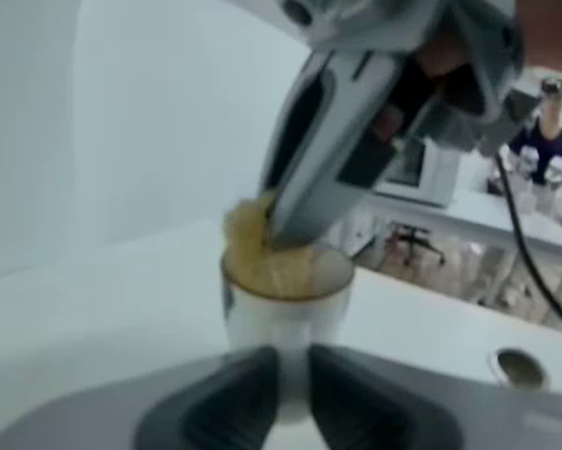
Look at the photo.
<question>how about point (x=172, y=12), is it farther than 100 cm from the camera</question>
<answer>No</answer>
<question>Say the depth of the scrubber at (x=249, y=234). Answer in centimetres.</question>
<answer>12.3 cm</answer>
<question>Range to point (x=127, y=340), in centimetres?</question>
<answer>18.9 cm</answer>
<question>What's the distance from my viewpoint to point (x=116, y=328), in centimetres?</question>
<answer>19.9 cm</answer>
